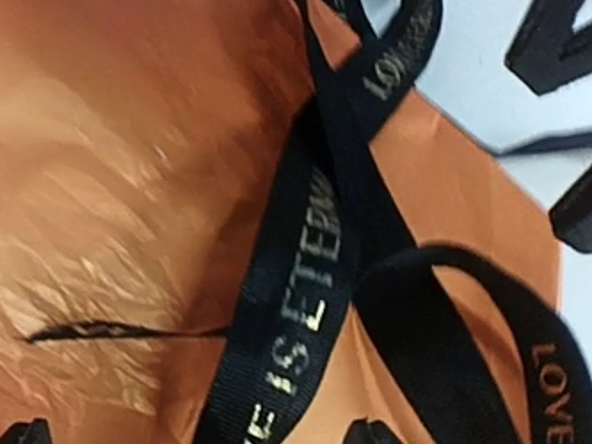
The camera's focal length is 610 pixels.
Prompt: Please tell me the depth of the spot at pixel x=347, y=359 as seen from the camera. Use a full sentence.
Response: Along the camera's viewing axis, the spot at pixel x=347, y=359 is 16.7 cm out.

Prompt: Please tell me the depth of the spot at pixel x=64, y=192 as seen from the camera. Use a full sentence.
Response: Along the camera's viewing axis, the spot at pixel x=64, y=192 is 14.3 cm out.

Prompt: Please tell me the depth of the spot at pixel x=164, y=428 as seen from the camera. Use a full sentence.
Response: Along the camera's viewing axis, the spot at pixel x=164, y=428 is 14.0 cm out.

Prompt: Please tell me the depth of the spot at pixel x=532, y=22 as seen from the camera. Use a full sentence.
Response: Along the camera's viewing axis, the spot at pixel x=532, y=22 is 14.2 cm out.

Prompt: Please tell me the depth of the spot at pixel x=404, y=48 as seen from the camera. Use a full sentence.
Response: Along the camera's viewing axis, the spot at pixel x=404, y=48 is 22.3 cm out.

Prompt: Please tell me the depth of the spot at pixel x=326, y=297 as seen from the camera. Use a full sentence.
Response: Along the camera's viewing axis, the spot at pixel x=326, y=297 is 13.6 cm out.

